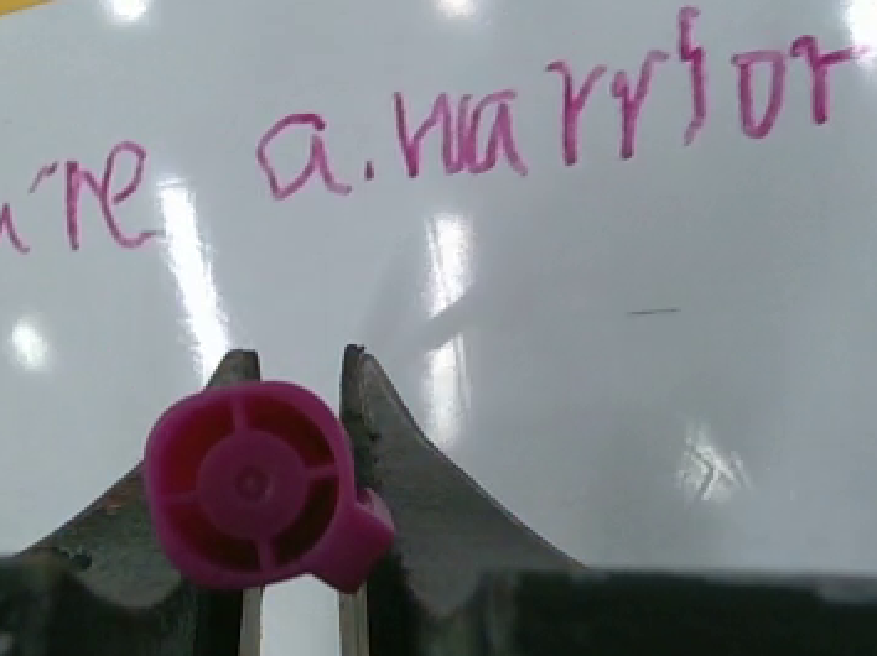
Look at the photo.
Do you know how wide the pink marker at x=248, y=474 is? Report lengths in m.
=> 0.017 m
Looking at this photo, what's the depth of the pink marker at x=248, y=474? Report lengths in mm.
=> 78 mm
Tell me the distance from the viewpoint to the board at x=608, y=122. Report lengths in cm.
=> 21.2 cm
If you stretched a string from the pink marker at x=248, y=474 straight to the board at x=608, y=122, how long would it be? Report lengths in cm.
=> 15.6 cm
